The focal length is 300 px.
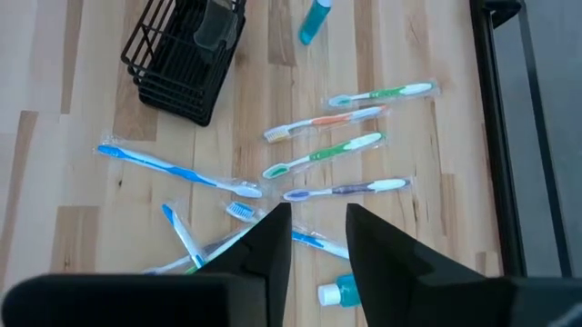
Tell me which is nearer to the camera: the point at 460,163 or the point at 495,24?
the point at 460,163

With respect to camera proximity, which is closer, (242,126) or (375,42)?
(242,126)

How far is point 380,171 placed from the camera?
410 millimetres

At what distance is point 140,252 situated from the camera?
1.040 ft

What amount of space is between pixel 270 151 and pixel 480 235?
33.7 centimetres

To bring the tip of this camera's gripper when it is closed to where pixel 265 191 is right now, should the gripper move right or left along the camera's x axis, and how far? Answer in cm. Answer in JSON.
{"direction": "left", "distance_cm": 4.1}

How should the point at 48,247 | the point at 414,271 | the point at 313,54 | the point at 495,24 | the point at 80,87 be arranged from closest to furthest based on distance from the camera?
the point at 414,271, the point at 48,247, the point at 80,87, the point at 313,54, the point at 495,24

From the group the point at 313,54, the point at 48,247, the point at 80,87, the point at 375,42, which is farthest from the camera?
the point at 375,42

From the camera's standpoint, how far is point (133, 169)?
32.9cm

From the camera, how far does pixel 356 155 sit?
1.326 ft

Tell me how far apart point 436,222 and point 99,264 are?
1.393 feet

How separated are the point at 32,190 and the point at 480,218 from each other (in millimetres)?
571

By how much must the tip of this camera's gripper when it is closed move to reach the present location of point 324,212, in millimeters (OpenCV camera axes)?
(32, 42, 270)

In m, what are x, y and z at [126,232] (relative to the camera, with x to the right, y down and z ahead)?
(-0.176, 0.074, 0.317)

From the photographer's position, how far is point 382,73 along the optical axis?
43.9 cm

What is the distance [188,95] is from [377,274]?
11.11 inches

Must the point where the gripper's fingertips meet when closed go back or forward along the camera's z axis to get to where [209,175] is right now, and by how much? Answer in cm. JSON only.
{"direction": "forward", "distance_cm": 24.0}

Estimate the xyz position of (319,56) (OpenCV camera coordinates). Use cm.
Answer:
(4.1, -15.2, 41.6)

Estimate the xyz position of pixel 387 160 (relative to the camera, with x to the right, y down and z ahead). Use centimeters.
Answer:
(13.7, -0.6, 41.6)

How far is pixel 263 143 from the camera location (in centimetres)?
37.4

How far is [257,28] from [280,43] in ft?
0.117

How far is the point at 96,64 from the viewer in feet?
1.106

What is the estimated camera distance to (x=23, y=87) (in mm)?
314

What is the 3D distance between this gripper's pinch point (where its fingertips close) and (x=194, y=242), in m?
0.261

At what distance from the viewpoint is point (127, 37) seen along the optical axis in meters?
0.351

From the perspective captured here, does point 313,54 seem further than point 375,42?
No

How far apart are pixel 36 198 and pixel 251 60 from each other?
11.20 inches
